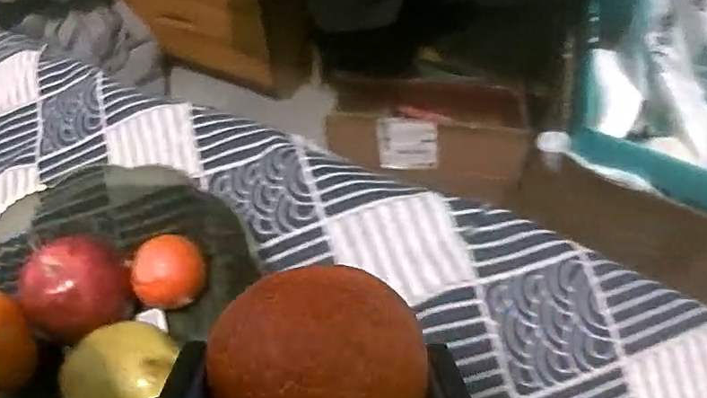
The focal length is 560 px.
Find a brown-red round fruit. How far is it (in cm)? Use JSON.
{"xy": [318, 370], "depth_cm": 9.9}
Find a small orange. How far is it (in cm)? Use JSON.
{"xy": [4, 330], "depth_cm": 29.0}
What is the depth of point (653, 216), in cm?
43.9
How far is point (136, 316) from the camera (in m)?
0.344
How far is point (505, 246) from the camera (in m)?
0.321
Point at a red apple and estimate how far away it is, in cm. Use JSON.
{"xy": [74, 289], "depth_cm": 30.2}
